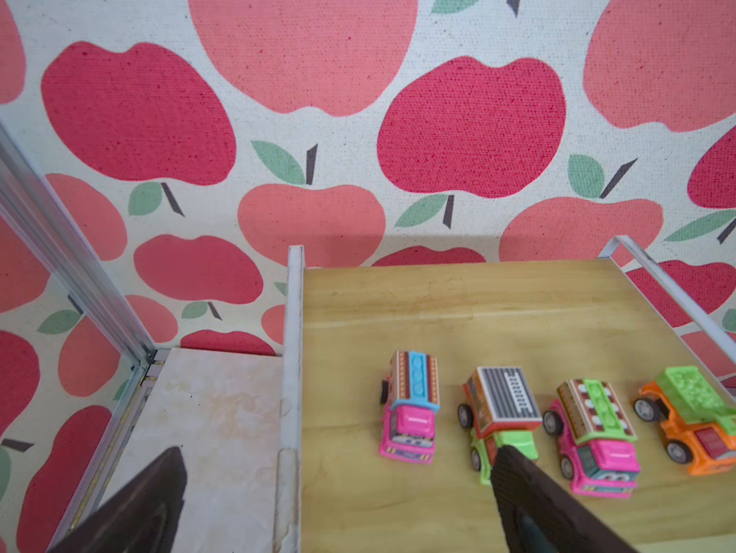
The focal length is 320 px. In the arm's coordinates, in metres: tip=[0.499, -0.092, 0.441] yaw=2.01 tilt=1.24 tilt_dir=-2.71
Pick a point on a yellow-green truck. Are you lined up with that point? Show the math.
Yellow-green truck: at (499, 409)
Going straight down, the gripper lands at: (335, 523)
Gap right in the picture ~ 0.084 m
Gap up in the picture ~ 0.039 m
Picture right, in the arm's axes = (cos(yaw), sin(yaw)) = (cos(2.01), sin(2.01)) = (-0.425, 0.905)
Picture up, in the arm's axes = (-sin(yaw), cos(yaw)) = (-0.905, -0.425)
Move = gap right * picture right + gap up * picture up = 0.084 * (-0.425, 0.905) + 0.039 * (-0.905, -0.425) = (-0.071, 0.059) m
Goal = tip + move = (0.499, -0.092) + (-0.071, 0.059) = (0.428, -0.033) m
Distance to move = sqrt((-0.071)**2 + 0.059**2) = 0.092 m
Lined up (within 0.02 m)? 0.092 >= 0.02, so no
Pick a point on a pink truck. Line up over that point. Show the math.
Pink truck: at (409, 425)
Going straight down, the gripper lands at: (335, 523)
Gap right in the picture ~ 0.038 m
Gap up in the picture ~ 0.034 m
Picture right, in the arm's axes = (cos(yaw), sin(yaw)) = (cos(2.01), sin(2.01)) = (-0.425, 0.905)
Picture up, in the arm's axes = (-sin(yaw), cos(yaw)) = (-0.905, -0.425)
Move = gap right * picture right + gap up * picture up = 0.038 * (-0.425, 0.905) + 0.034 * (-0.905, -0.425) = (-0.047, 0.020) m
Goal = tip + move = (0.499, -0.092) + (-0.047, 0.020) = (0.452, -0.072) m
Distance to move = sqrt((-0.047)**2 + 0.020**2) = 0.051 m
Lined up already (within 0.02 m)? 0.051 >= 0.02, so no
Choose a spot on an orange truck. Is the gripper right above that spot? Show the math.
Orange truck: at (698, 425)
Going straight down, the gripper lands at: (335, 523)
Gap right in the picture ~ 0.199 m
Gap up in the picture ~ 0.036 m
Picture right, in the arm's axes = (cos(yaw), sin(yaw)) = (cos(2.01), sin(2.01)) = (-0.425, 0.905)
Picture up, in the arm's axes = (-sin(yaw), cos(yaw)) = (-0.905, -0.425)
Move = gap right * picture right + gap up * picture up = 0.199 * (-0.425, 0.905) + 0.036 * (-0.905, -0.425) = (-0.117, 0.165) m
Goal = tip + move = (0.499, -0.092) + (-0.117, 0.165) = (0.382, 0.073) m
Distance to move = sqrt((-0.117)**2 + 0.165**2) = 0.202 m
Lined up (within 0.02 m)? 0.202 >= 0.02, so no
